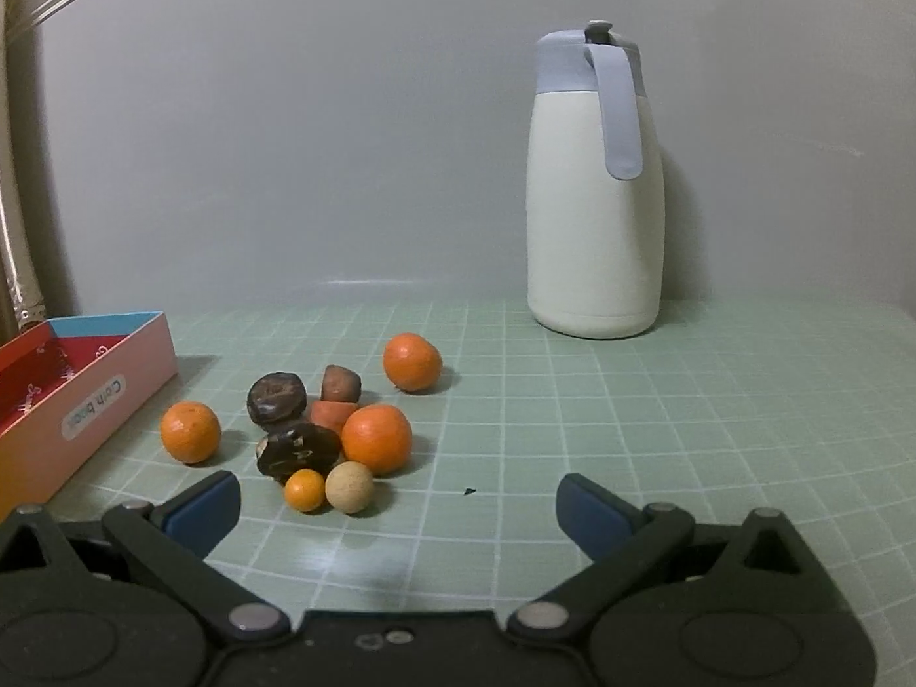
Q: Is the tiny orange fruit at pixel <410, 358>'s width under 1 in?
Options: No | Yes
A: No
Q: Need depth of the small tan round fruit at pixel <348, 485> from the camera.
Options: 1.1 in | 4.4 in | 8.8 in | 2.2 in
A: 8.8 in
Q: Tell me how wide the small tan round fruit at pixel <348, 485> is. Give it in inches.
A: 0.9 in
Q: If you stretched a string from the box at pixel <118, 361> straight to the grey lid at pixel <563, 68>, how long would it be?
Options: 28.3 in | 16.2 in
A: 16.2 in
